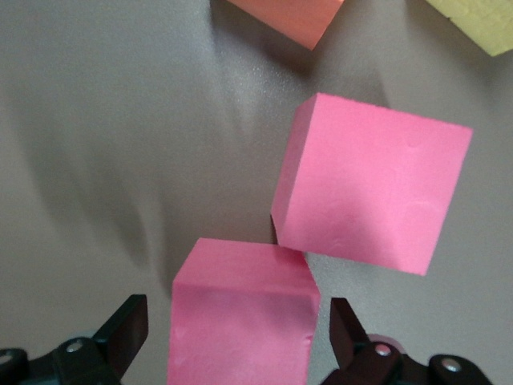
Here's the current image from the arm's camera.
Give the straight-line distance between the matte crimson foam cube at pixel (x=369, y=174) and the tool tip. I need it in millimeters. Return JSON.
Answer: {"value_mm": 100}
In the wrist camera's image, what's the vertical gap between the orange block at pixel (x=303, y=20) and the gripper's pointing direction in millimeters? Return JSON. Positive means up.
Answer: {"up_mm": 141}
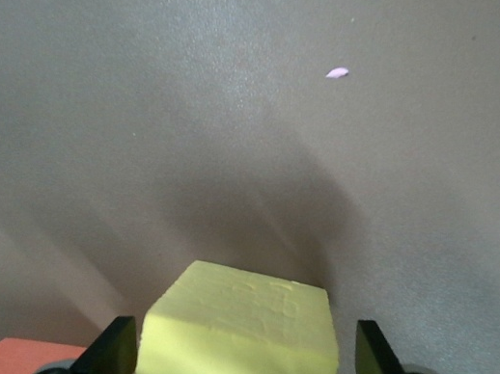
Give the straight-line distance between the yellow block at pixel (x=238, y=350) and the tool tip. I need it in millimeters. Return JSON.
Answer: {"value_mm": 50}
